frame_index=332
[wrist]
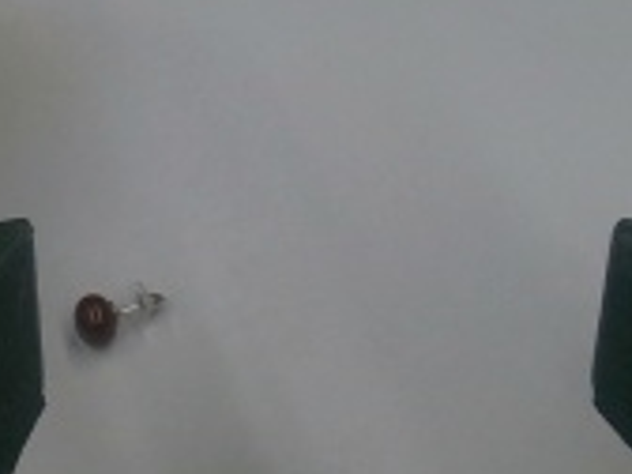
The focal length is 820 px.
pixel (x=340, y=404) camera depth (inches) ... 6.8
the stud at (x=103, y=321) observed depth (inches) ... 6.8
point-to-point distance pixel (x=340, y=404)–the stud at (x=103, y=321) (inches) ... 2.1
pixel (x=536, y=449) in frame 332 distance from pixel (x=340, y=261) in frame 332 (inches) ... 2.3
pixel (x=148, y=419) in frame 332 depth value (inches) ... 6.6
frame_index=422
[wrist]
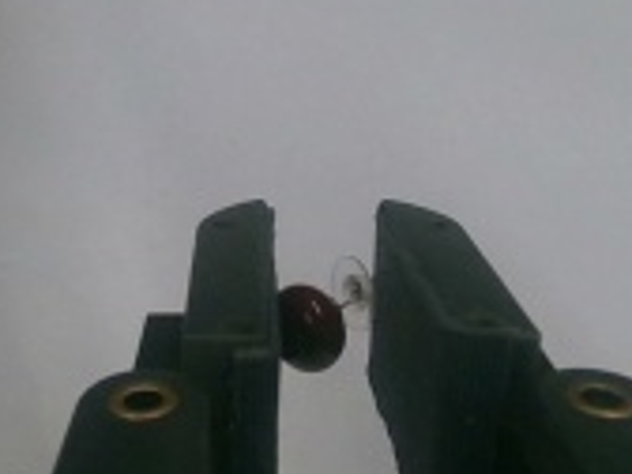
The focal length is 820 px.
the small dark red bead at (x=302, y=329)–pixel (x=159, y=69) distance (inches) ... 6.6
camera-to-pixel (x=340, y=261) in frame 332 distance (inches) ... 7.7
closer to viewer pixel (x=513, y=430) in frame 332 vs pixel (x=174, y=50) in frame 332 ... pixel (x=513, y=430) in frame 332
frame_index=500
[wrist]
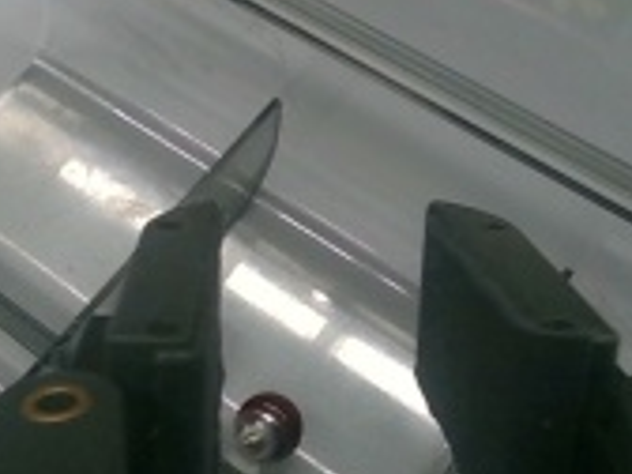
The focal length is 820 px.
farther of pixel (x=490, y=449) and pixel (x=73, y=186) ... pixel (x=73, y=186)
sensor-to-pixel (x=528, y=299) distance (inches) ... 3.2
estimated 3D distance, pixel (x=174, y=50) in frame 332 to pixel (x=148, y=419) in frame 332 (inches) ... 4.7
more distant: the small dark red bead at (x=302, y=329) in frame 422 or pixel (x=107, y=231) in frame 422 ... pixel (x=107, y=231) in frame 422
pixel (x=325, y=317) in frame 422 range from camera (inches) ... 3.6
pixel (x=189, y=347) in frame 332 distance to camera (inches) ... 7.0
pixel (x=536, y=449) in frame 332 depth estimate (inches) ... 6.6
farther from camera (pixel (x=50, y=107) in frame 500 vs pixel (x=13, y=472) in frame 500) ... pixel (x=50, y=107) in frame 500
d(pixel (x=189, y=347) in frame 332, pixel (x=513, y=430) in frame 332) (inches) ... 2.7
